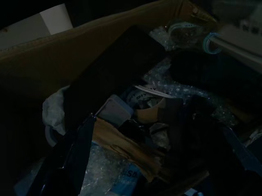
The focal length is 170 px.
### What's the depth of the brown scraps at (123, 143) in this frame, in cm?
approximately 26.5 centimetres

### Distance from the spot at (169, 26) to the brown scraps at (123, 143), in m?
approximately 0.271 metres

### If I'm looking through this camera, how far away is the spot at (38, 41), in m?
approximately 0.308 metres

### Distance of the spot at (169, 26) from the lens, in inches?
approximately 14.6 inches

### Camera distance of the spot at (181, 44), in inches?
approximately 13.9 inches

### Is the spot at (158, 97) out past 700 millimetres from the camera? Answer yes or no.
no

